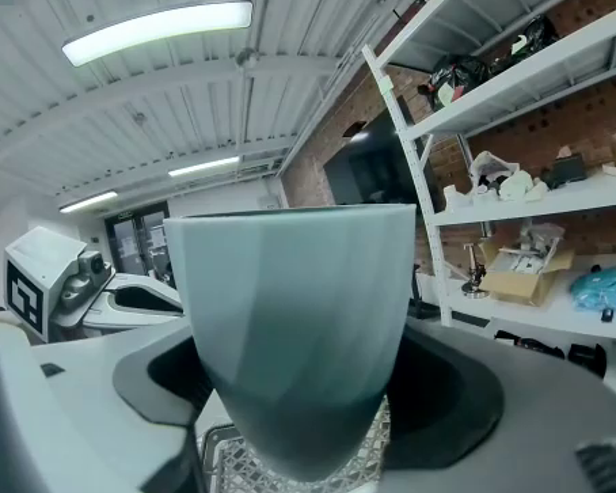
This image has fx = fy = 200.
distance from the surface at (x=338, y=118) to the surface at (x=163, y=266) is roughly 3.32 m
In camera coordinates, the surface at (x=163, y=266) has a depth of 2.82 m.
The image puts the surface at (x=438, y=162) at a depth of 1.31 m.
